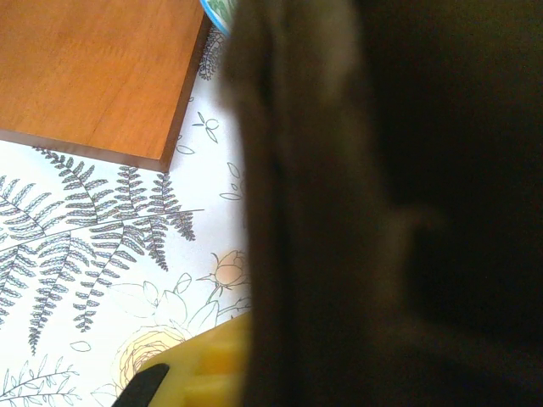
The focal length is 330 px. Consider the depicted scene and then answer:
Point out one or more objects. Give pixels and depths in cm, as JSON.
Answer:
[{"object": "reddish wooden board", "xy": [93, 68], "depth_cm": 16.6}]

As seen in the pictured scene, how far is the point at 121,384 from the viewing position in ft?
0.487

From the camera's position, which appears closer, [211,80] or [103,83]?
[103,83]

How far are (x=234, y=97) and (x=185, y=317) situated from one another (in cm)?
12.0

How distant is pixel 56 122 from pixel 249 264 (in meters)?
0.116

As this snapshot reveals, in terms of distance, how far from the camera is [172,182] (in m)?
0.173

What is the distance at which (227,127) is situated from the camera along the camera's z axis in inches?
7.23

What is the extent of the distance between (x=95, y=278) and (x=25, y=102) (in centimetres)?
9.2

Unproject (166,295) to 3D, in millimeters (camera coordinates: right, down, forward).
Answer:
(-52, 44, 159)

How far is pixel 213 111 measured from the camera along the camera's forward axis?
185 mm

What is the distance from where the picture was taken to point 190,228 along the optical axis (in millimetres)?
168

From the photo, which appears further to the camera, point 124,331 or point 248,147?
point 248,147

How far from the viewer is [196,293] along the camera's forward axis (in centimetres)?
16.1

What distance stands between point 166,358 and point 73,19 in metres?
0.185

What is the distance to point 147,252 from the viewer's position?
16.4 centimetres

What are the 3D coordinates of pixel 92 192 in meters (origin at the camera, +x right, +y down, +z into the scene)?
(-0.093, -0.006, 0.169)

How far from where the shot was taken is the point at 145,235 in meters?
0.166
